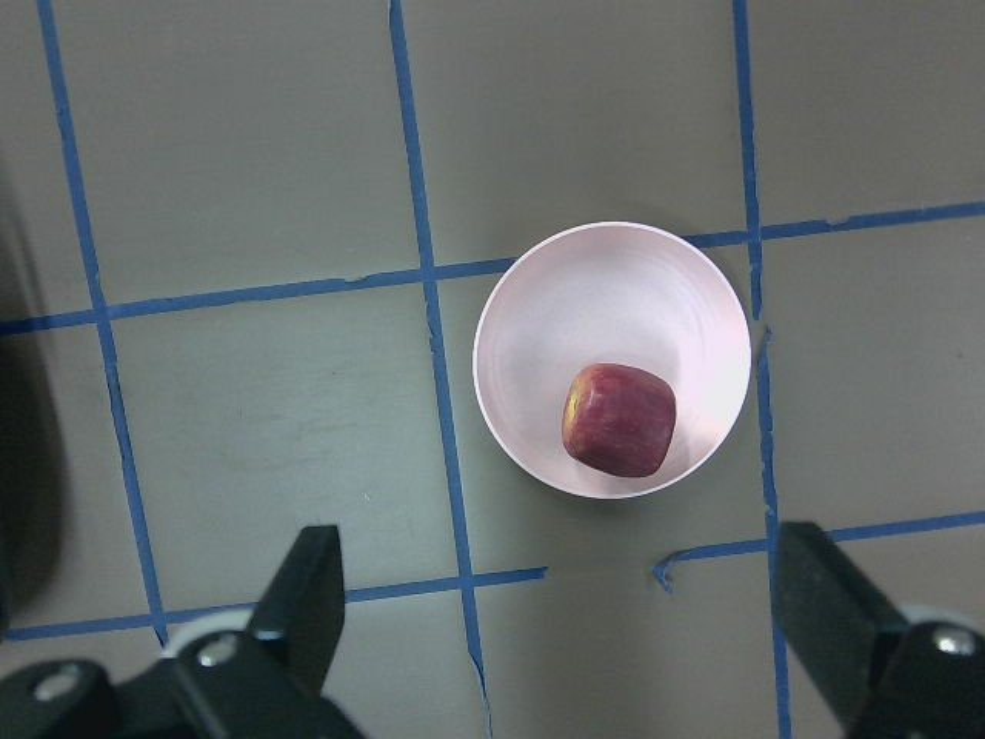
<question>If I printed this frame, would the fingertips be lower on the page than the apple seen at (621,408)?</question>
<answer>Yes</answer>
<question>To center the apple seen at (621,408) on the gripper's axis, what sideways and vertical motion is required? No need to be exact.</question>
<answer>2 in right, 2 in down</answer>
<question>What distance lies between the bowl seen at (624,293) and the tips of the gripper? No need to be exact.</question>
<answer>Roughly 15 in</answer>
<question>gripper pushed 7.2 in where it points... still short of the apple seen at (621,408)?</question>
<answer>Yes</answer>
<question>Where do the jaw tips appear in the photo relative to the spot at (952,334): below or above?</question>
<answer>Below</answer>
